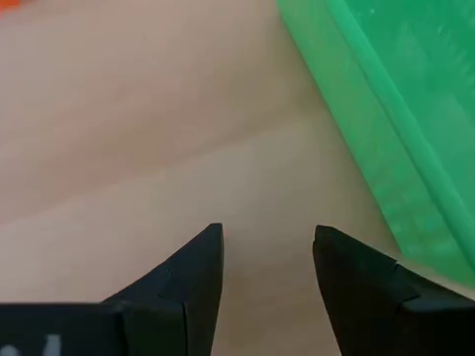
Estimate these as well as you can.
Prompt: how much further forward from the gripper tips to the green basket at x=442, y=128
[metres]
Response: 0.038m

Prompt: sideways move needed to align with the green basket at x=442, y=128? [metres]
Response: right 0.074m

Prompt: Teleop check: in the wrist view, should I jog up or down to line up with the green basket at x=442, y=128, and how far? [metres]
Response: up 0.029m

